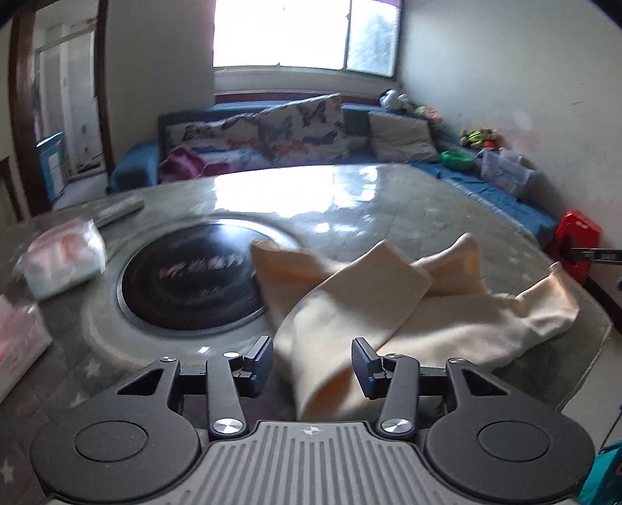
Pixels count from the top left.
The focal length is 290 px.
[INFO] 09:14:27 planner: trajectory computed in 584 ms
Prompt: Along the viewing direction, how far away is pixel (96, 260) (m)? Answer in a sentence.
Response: I'd estimate 0.299 m.

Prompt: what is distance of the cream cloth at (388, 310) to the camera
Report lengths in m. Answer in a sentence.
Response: The cream cloth at (388, 310) sits about 0.264 m away.

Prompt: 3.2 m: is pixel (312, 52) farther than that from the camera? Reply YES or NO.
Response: NO

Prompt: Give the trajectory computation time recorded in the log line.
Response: 584 ms

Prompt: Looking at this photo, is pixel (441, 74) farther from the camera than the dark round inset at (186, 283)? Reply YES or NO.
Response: YES

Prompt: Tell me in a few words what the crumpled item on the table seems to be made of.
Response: Soft fabric

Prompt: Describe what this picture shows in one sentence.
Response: A robot gripper faces a round table with a crumpled cream cloth and a dark circular centre, in a living room with a cushioned blue sofa under a bright window.

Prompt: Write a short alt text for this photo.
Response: Gripper jaws in front of a crumpled cloth on a round table in a living room.

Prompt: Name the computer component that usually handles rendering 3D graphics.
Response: The graphics card (GPU)

